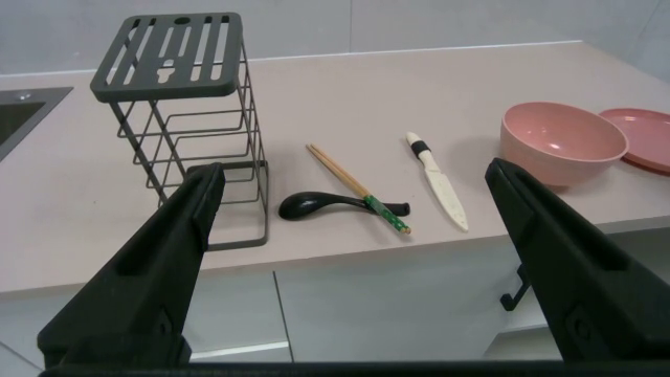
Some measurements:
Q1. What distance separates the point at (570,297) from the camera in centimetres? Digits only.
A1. 8.5

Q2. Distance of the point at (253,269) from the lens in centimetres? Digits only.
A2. 38.6

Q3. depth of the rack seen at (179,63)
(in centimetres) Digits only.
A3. 28.1

